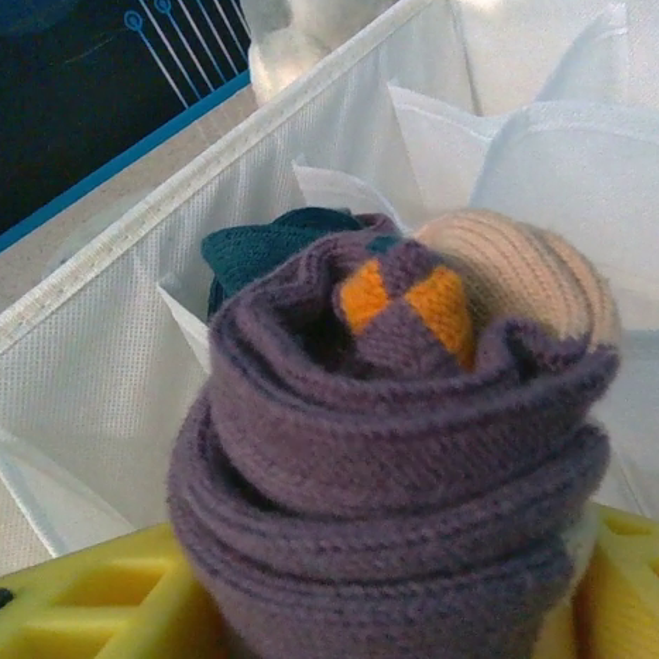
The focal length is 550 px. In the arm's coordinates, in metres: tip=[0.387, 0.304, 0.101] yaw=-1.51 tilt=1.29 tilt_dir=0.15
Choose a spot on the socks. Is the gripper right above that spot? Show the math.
Socks: at (394, 462)
Going straight down, the gripper lands at: (404, 531)
Offset right in the picture: about 0.011 m
Offset up in the picture: about -0.015 m (as if seen from straight overhead; perspective puts the point's pixel above the landing spot)
Picture right, in the arm's axes = (cos(yaw), sin(yaw)) = (cos(-1.51), sin(-1.51)) = (0.061, -0.998)
Picture up, in the arm's axes = (-sin(yaw), cos(yaw)) = (0.998, 0.061)
Move = offset right * picture right + offset up * picture up = 0.011 * (0.061, -0.998) + (-0.015) * (0.998, 0.061) = (-0.014, -0.012) m
New position = tip + move = (0.387, 0.304) + (-0.014, -0.012) = (0.373, 0.292) m
Distance to move = sqrt((-0.014)^2 + (-0.012)^2) = 0.018 m
Lined up (within 0.02 m)? 0.018 < 0.02, so yes
